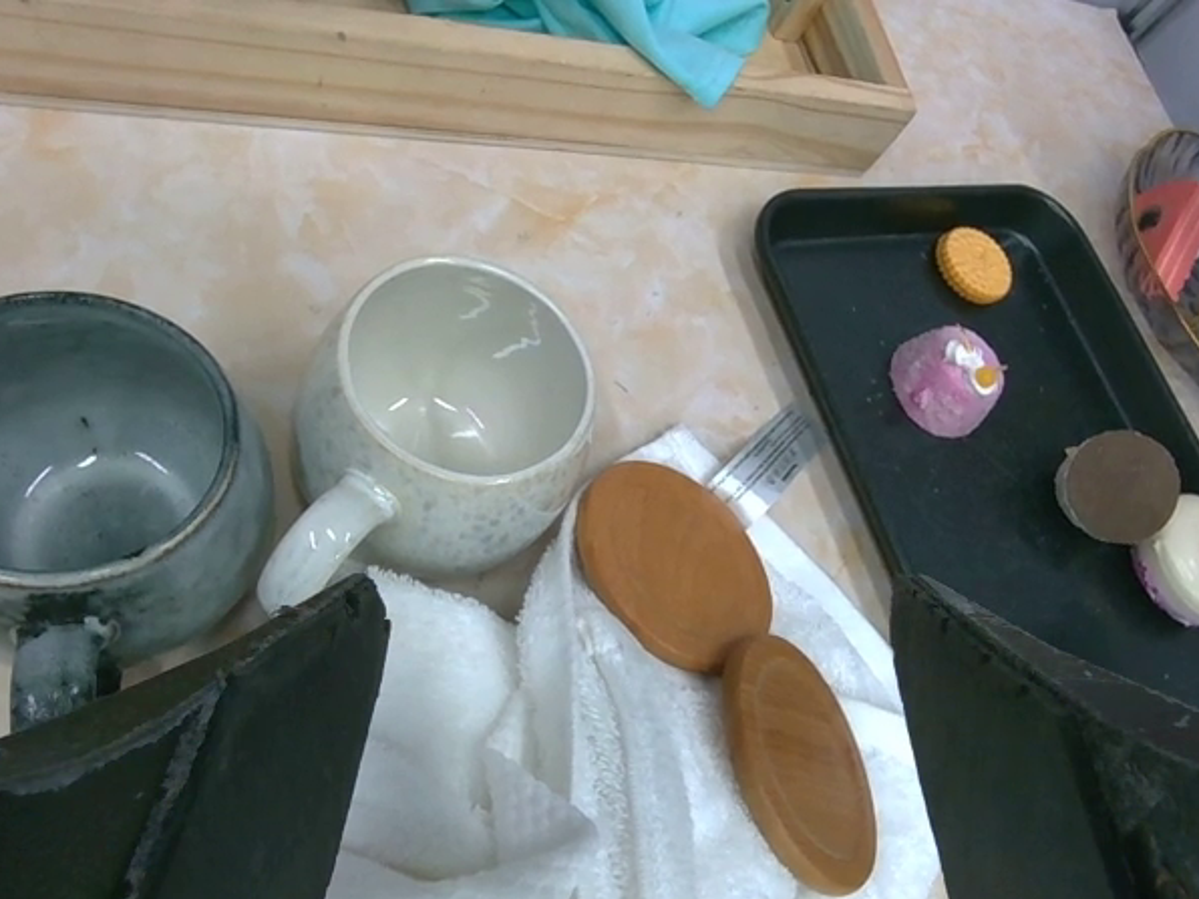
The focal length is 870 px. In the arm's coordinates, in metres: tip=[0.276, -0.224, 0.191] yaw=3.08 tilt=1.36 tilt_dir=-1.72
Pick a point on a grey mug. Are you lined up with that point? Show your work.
Grey mug: pixel (61, 461)
Where the gripper would land if it went straight down: (490, 724)
Offset right in the image ≈ -0.136 m
Offset up in the image ≈ 0.081 m
Image right, in the arm's axes = (cos(yaw), sin(yaw)) = (cos(3.08), sin(3.08)) = (-0.998, 0.062)
Image up, in the arm's axes = (-sin(yaw), cos(yaw)) = (-0.062, -0.998)
Move = offset right × image right + offset up × image up = -0.136 × (-0.998, 0.062) + 0.081 × (-0.062, -0.998) = (0.131, -0.089) m
New position = tip + move = (0.276, -0.224) + (0.131, -0.089) = (0.407, -0.313) m
Length of the move = √(0.131² + (-0.089)²) = 0.158 m
Lined up (within 0.02 m)? 0.158 ≥ 0.02, so no
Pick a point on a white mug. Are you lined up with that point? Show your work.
White mug: pixel (447, 393)
Where the gripper would land if it went straight down: (490, 724)
Offset right in the image ≈ -0.019 m
Offset up in the image ≈ 0.128 m
Image right, in the arm's axes = (cos(yaw), sin(yaw)) = (cos(3.08), sin(3.08)) = (-0.998, 0.062)
Image up, in the arm's axes = (-sin(yaw), cos(yaw)) = (-0.062, -0.998)
Move = offset right × image right + offset up × image up = -0.019 × (-0.998, 0.062) + 0.128 × (-0.062, -0.998) = (0.011, -0.129) m
New position = tip + move = (0.276, -0.224) + (0.011, -0.129) = (0.287, -0.353) m
Length of the move = √(0.011² + (-0.129)²) = 0.129 m
Lined up (within 0.02 m)? 0.129 ≥ 0.02, so no
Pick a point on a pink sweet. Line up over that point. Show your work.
Pink sweet: pixel (944, 371)
Where the gripper would land if it went straight down: (490, 724)
Offset right in the image ≈ 0.214 m
Offset up in the image ≈ 0.190 m
Image right, in the arm's axes = (cos(yaw), sin(yaw)) = (cos(3.08), sin(3.08)) = (-0.998, 0.062)
Image up, in the arm's axes = (-sin(yaw), cos(yaw)) = (-0.062, -0.998)
Move = offset right × image right + offset up × image up = 0.214 × (-0.998, 0.062) + 0.190 × (-0.062, -0.998) = (-0.225, -0.176) m
New position = tip + move = (0.276, -0.224) + (-0.225, -0.176) = (0.051, -0.400) m
Length of the move = √((-0.225)² + (-0.176)²) = 0.286 m
Lined up before moving (within 0.02 m)? 0.286 ≥ 0.02, so no
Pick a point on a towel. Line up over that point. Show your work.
Towel: pixel (701, 49)
Where the gripper would land if it went straight down: (490, 724)
Offset right in the image ≈ 0.071 m
Offset up in the image ≈ 0.309 m
Image right, in the arm's axes = (cos(yaw), sin(yaw)) = (cos(3.08), sin(3.08)) = (-0.998, 0.062)
Image up, in the arm's axes = (-sin(yaw), cos(yaw)) = (-0.062, -0.998)
Move = offset right × image right + offset up × image up = 0.071 × (-0.998, 0.062) + 0.309 × (-0.062, -0.998) = (-0.090, -0.304) m
New position = tip + move = (0.276, -0.224) + (-0.090, -0.304) = (0.186, -0.528) m
Length of the move = √((-0.090)² + (-0.304)²) = 0.317 m
Lined up before moving (within 0.02 m)? 0.317 ≥ 0.02, so no
